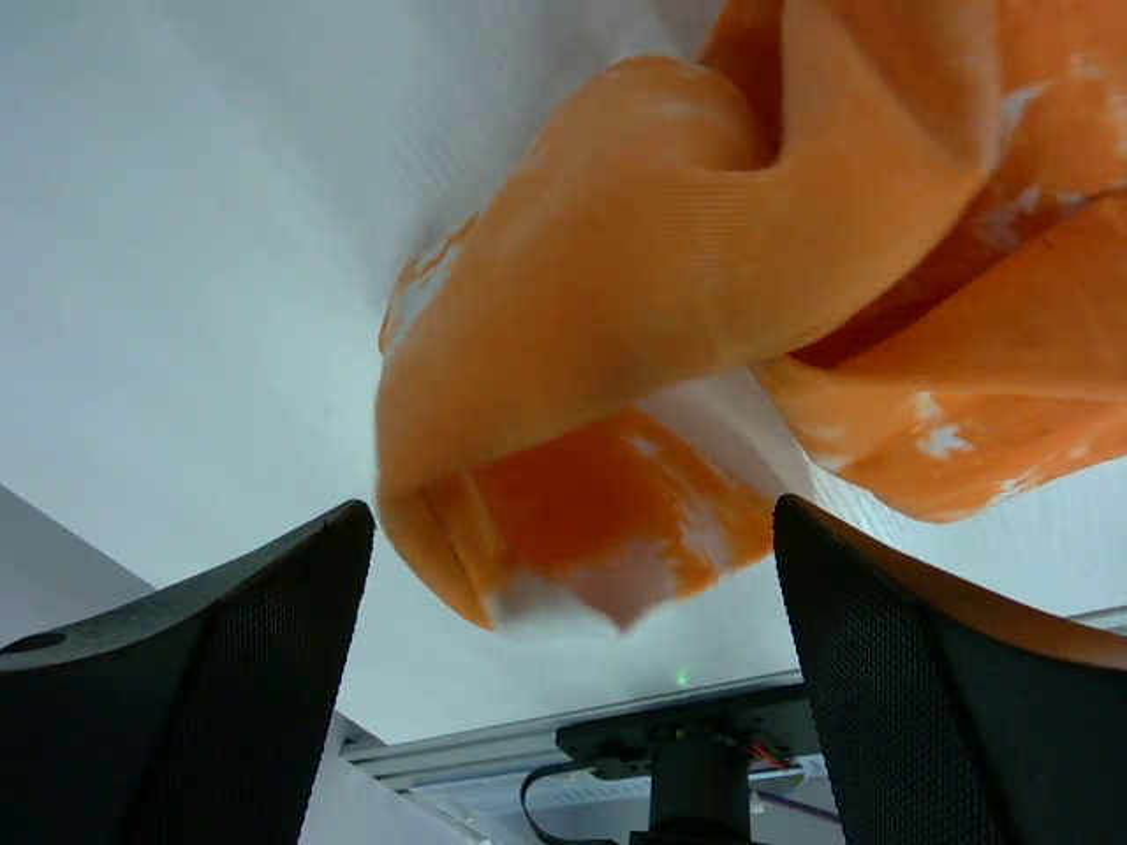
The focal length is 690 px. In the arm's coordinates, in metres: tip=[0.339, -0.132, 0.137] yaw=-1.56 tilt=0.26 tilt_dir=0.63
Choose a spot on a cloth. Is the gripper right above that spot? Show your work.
Cloth: at (858, 206)
Going straight down, the gripper lands at: (623, 256)
Gap right in the picture ≈ 0.048 m
Gap up in the picture ≈ 0.064 m
Picture right, in the arm's axes = (cos(yaw), sin(yaw)) = (cos(-1.56), sin(-1.56)) = (0.011, -1.000)
Picture up, in the arm's axes = (-sin(yaw), cos(yaw)) = (1.000, 0.011)
Move = gap right · picture right + gap up · picture up = 0.048 · (0.011, -1.000) + 0.064 · (1.000, 0.011) = (0.065, -0.047) m
Target = tip + move = (0.339, -0.132) + (0.065, -0.047) = (0.404, -0.179) m
Distance to move = √(0.065² + (-0.047)²) = 0.080 m
Lined up (within 0.02 m)? 0.080 ≥ 0.02, so no
